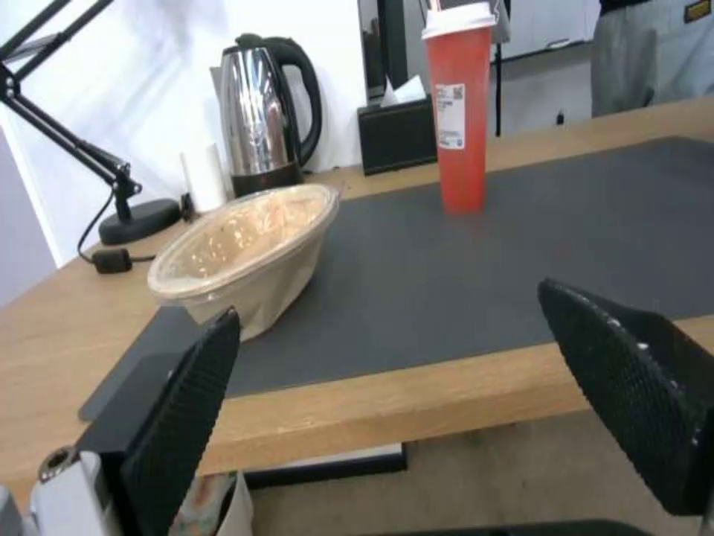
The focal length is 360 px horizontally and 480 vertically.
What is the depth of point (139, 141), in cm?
85.9
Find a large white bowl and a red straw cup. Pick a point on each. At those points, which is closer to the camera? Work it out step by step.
Large white bowl: at (242, 269), depth ≈ 26.8 cm
Red straw cup: at (457, 32), depth ≈ 40.8 cm
Compare the depths: 26.8 < 40.8
Closer: large white bowl
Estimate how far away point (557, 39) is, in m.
2.58
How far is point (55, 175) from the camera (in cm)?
88.1
